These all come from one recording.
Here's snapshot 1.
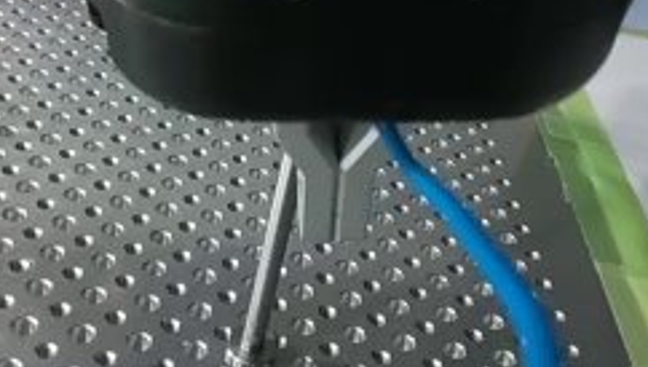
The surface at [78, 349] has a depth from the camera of 0.28m.
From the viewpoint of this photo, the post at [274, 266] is 0.26m away.
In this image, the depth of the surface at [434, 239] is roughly 0.38m.
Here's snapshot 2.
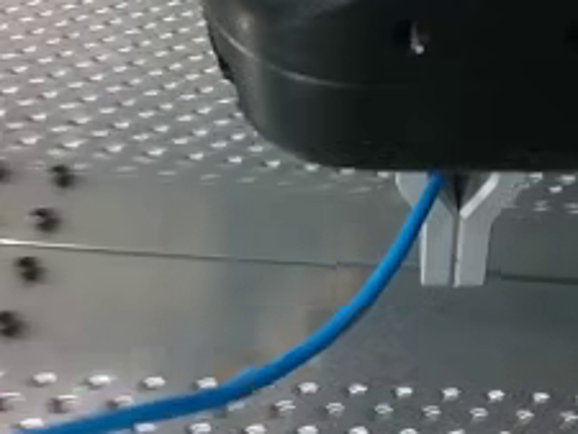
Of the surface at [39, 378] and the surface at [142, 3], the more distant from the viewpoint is the surface at [142, 3].
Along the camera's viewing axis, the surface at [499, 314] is 0.35m out.
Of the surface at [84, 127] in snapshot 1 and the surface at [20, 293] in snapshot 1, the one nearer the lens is the surface at [20, 293] in snapshot 1.
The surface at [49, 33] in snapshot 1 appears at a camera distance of 0.46m.
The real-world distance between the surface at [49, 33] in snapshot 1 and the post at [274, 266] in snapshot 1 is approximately 0.27m.
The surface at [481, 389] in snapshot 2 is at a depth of 0.32m.
